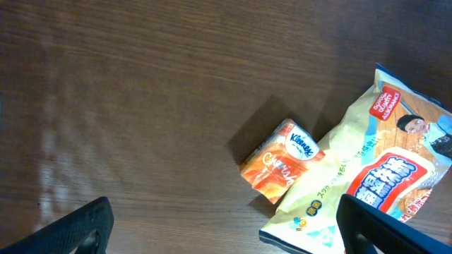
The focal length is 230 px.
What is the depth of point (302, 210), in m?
0.247
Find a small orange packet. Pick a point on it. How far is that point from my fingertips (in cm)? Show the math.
Where the fingertips would meet: pixel (224, 208), depth ≈ 9.5 cm
Small orange packet: pixel (272, 168), depth ≈ 22.8 cm
Ahead = object depth − fingertip depth = 22.8 − 9.5 = 13.3 cm
Right of the fingertips ≈ 4.6 cm
Down from the fingertips ≈ 0.7 cm
Straight-line distance = √(ahead² + right² + down²) = √(13.3² + 4.6² + 0.7²) = 14.1 cm
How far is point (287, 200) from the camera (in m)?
0.253
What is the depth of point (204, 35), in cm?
22.9
